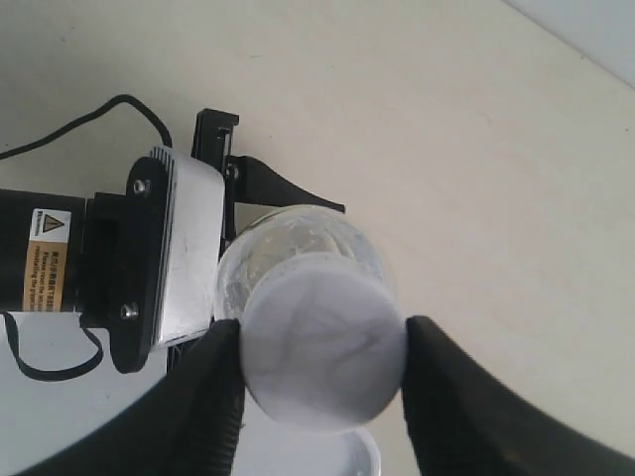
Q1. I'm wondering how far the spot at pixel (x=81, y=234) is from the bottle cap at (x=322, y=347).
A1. approximately 16 cm

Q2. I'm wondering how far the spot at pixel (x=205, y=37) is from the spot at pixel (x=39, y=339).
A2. approximately 24 cm

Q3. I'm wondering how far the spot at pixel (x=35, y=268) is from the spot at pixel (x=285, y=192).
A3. approximately 13 cm

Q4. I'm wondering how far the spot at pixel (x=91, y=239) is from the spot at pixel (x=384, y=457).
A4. approximately 23 cm

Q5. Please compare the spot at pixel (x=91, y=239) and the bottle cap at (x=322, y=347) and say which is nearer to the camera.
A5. the bottle cap at (x=322, y=347)

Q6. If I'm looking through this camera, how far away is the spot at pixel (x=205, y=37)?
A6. approximately 37 cm

